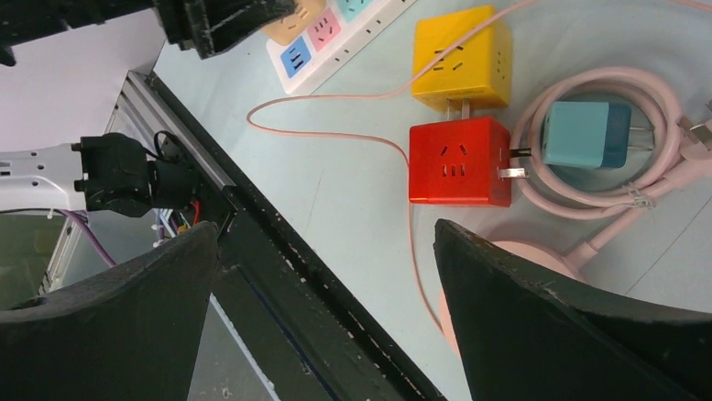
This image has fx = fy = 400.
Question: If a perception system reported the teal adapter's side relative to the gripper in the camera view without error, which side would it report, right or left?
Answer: Right.

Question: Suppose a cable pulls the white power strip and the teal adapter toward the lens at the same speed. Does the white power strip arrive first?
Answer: No.

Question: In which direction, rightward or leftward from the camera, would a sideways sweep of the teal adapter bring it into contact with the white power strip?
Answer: Leftward.

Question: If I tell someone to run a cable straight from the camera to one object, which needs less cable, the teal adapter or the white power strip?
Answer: The teal adapter.

